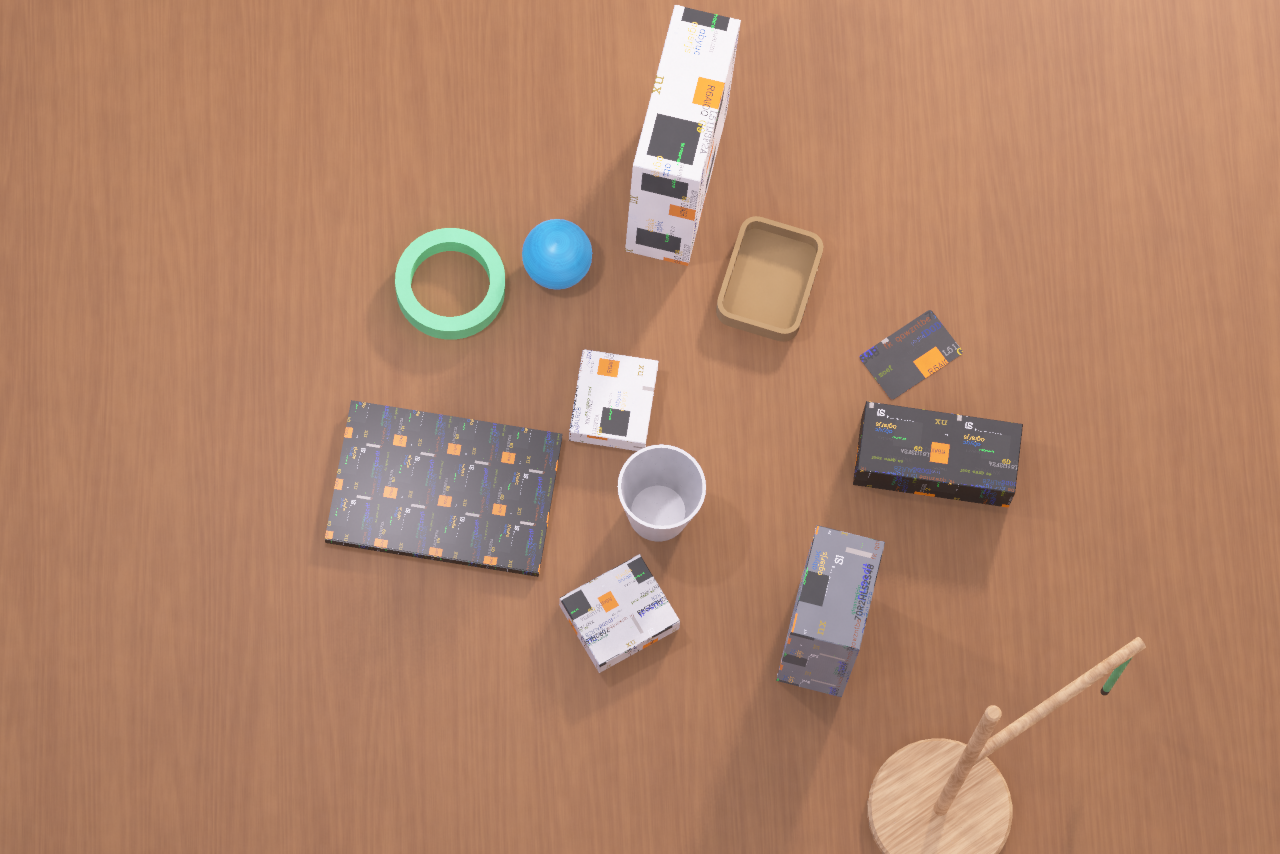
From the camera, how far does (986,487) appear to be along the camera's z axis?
10.912 feet

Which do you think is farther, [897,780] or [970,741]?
[897,780]

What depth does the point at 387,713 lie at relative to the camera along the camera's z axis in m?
3.287

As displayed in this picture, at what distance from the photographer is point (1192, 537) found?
3.368 meters

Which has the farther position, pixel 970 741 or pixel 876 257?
pixel 876 257

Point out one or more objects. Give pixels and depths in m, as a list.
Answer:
- box (830, 611): 3.152 m
- ball (557, 254): 3.364 m

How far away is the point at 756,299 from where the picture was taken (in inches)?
134.77

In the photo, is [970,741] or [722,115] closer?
[970,741]

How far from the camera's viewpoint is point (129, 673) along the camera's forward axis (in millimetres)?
3290

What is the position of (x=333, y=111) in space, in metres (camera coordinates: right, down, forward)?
(-0.297, -0.306, 3.471)

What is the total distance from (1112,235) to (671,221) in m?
0.445

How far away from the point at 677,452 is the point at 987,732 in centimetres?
48.3

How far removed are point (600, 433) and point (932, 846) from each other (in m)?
0.492

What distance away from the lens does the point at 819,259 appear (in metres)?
3.417

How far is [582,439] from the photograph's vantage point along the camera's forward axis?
336.6 cm

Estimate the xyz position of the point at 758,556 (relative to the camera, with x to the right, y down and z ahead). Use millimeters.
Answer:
(111, 121, 3347)

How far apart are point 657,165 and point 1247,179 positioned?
2.062ft

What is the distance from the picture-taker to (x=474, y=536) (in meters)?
3.329
